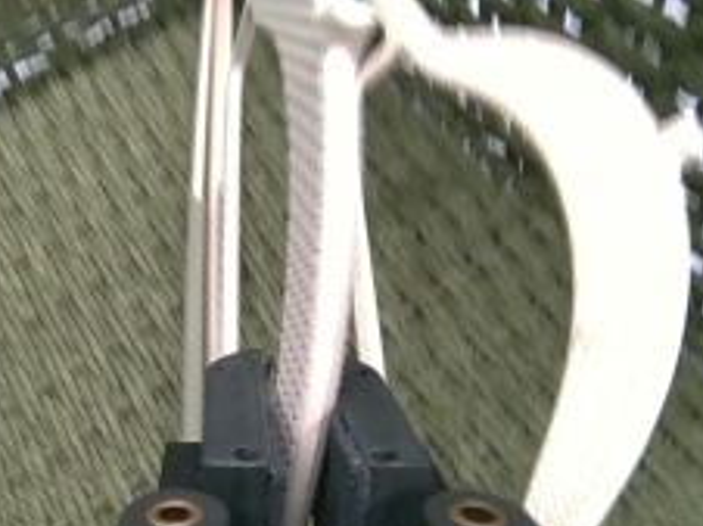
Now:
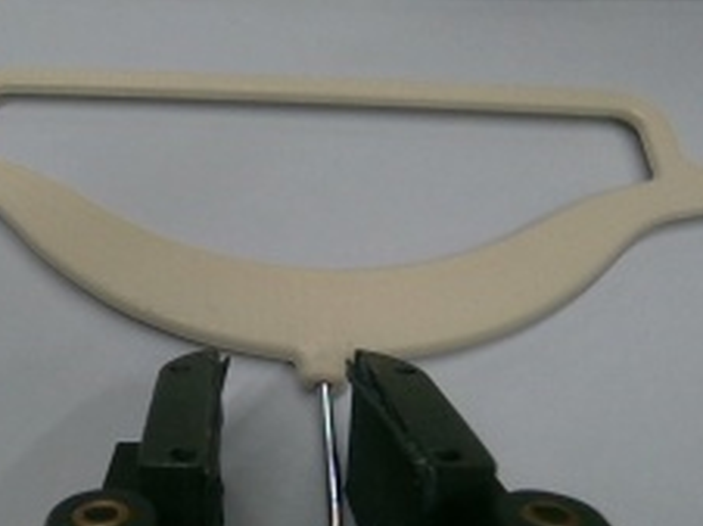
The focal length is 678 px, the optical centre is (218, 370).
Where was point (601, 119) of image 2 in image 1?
out of view
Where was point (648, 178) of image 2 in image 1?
out of view
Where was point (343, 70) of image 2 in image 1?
out of view
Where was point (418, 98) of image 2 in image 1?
out of view
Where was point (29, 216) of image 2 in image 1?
out of view
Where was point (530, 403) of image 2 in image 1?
out of view
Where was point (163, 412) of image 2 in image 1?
on the gripper
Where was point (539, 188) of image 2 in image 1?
out of view
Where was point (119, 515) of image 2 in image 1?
on the gripper
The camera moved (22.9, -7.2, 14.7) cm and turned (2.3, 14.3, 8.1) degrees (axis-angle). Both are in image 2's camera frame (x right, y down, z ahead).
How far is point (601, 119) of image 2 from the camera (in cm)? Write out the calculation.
Match in image 1: out of view, so can't triangulate
Estimated depth: about 15.1 cm
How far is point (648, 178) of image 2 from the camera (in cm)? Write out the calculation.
Match in image 1: out of view, so can't triangulate
Estimated depth: about 14.3 cm
